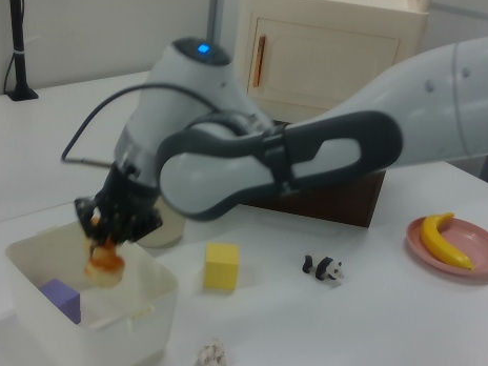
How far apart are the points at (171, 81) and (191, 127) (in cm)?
6.3
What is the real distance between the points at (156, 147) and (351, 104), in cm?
25.4
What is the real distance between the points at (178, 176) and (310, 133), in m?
0.143
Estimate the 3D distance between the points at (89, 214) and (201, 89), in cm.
25.3
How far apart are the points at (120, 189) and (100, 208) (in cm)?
5.3
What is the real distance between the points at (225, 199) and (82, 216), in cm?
27.3
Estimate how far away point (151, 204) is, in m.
0.854
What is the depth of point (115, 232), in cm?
92.5
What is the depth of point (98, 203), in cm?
85.9
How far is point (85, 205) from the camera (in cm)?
86.2
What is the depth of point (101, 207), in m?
0.863
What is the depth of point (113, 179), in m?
0.833
